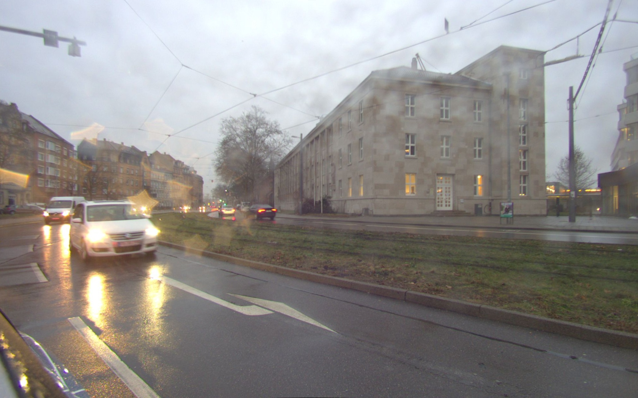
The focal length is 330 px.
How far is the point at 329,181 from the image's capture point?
43.6m

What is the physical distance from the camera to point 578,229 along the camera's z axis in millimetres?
15535

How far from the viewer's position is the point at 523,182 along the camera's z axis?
31.3 m

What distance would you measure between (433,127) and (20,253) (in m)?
29.7

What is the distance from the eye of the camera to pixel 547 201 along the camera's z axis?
1242 inches

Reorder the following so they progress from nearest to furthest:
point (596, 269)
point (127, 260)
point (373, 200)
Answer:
point (596, 269) → point (127, 260) → point (373, 200)

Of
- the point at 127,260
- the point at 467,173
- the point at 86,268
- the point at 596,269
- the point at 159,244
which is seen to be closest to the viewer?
the point at 596,269

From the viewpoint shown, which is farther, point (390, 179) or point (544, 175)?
point (544, 175)

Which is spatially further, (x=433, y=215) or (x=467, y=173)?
(x=467, y=173)

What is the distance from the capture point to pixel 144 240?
9493 mm

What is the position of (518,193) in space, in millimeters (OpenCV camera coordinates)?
(18968, -381, 30792)

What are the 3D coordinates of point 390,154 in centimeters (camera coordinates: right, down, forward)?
(684, -373, 2947)

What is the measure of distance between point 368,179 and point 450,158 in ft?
26.6

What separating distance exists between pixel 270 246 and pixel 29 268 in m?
6.16

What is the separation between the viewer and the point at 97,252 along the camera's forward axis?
8.80 m

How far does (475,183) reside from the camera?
31953 mm

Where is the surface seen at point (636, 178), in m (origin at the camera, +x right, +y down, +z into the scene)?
(34.65, -1.97, 35.59)

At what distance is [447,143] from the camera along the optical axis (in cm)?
3131

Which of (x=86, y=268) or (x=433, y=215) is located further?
(x=433, y=215)

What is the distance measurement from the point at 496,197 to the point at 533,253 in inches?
979

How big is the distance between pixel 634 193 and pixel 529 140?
18.6 m

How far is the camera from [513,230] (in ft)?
54.6

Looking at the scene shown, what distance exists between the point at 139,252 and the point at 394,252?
7195 mm
